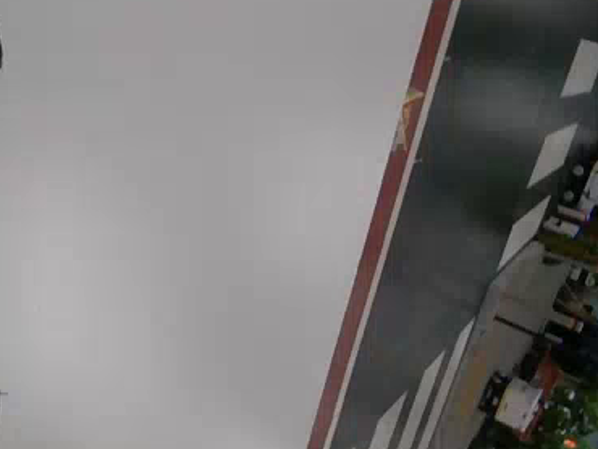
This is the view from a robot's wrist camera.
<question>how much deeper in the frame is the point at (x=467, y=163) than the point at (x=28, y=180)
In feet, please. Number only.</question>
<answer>13.3</answer>
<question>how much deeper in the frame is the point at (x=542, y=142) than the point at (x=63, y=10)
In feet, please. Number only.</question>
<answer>19.9</answer>
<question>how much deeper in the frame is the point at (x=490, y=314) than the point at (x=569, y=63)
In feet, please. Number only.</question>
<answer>3.2</answer>
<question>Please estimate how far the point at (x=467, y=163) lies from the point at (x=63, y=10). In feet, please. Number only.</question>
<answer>13.9</answer>
